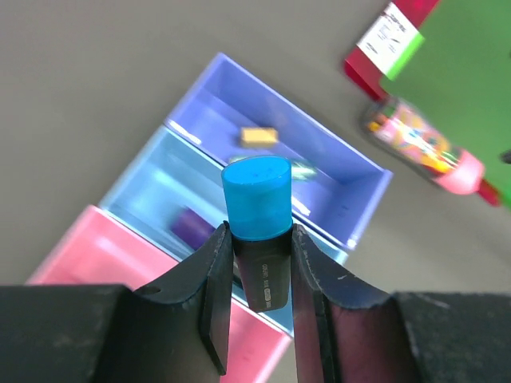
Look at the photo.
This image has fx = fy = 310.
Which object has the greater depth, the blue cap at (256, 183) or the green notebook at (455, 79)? the green notebook
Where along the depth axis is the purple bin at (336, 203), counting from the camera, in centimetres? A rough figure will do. about 31 centimetres
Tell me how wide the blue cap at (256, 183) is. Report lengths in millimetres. about 25 millimetres
